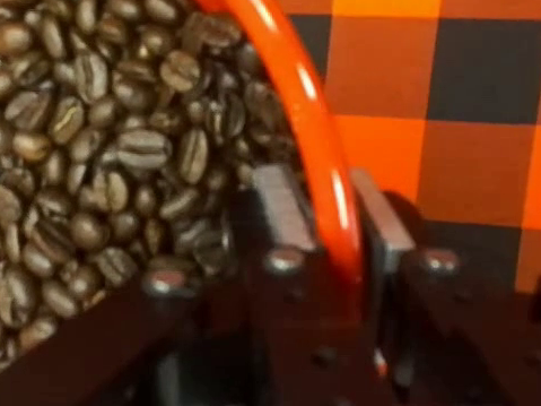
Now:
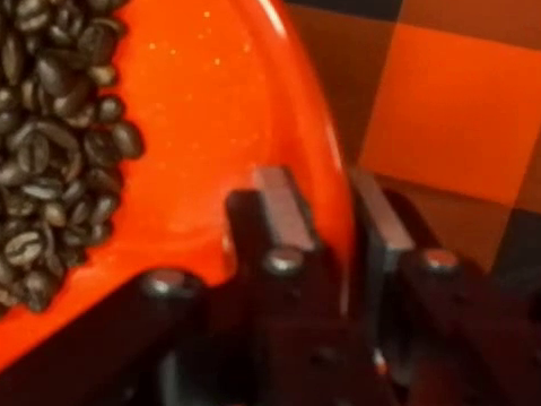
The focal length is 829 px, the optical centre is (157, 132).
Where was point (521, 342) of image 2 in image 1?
on the gripper
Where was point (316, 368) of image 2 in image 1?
on the gripper
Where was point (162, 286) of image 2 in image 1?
on the gripper
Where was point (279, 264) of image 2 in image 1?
on the gripper
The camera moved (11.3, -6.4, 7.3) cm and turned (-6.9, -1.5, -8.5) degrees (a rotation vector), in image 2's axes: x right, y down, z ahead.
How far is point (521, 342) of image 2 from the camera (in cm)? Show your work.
Same point in image 1: it moves with the camera, so can't triangulate
Depth ~ 10.2 cm
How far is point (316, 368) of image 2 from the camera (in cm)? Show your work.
Same point in image 1: it moves with the camera, so can't triangulate
Depth ~ 9.6 cm
